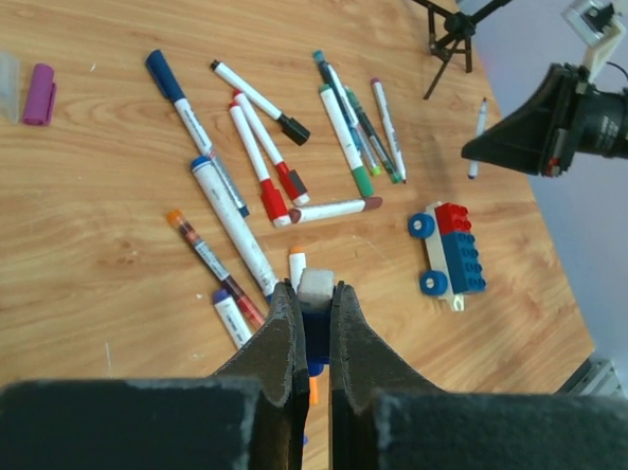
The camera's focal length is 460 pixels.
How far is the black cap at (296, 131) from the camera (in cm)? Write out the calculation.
True size ≈ 3.1 cm
Endpoints: (279, 117), (306, 140)
Size in pixels = √((306 − 279)² + (140 − 117)²) = 35 px
Depth = focal length × true size / size in pixels = 460 × 3.1 / 35 = 40.7 cm
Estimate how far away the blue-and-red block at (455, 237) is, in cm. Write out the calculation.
True size ≈ 9.4 cm
Endpoints: (447, 204), (470, 292)
Size in pixels = √((470 − 447)² + (292 − 204)²) = 91 px
Depth = focal length × true size / size in pixels = 460 × 9.4 / 91 = 47.5 cm
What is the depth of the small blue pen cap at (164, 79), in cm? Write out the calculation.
True size ≈ 4.0 cm
Endpoints: (151, 53), (176, 101)
Size in pixels = √((176 − 151)² + (101 − 53)²) = 54 px
Depth = focal length × true size / size in pixels = 460 × 4.0 / 54 = 34.1 cm
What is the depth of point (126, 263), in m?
0.29
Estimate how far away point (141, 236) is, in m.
0.30
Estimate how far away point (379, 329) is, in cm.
41.9
